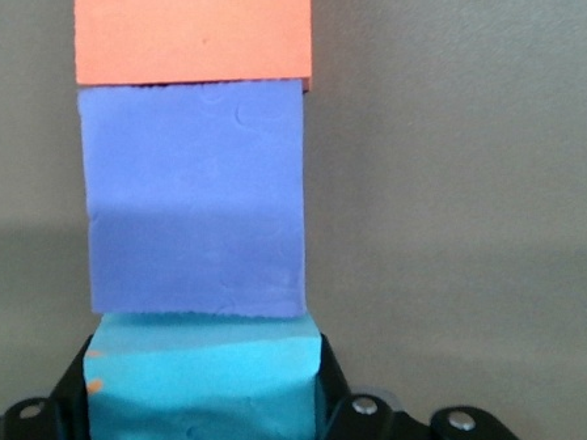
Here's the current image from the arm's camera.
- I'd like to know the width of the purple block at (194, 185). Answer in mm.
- roughly 56 millimeters
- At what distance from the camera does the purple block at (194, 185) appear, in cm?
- Around 13.2 centimeters.
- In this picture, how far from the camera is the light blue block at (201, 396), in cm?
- Its depth is about 12.7 centimeters.
